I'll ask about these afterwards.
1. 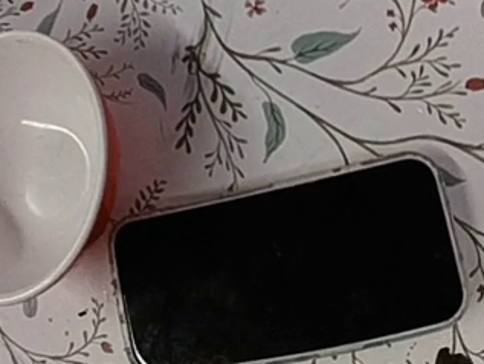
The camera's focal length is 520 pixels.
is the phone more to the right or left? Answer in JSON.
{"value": "right"}
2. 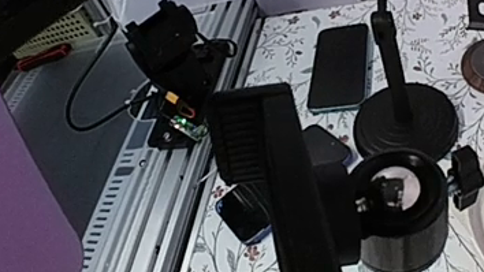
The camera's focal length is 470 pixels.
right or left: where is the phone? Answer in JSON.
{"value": "right"}
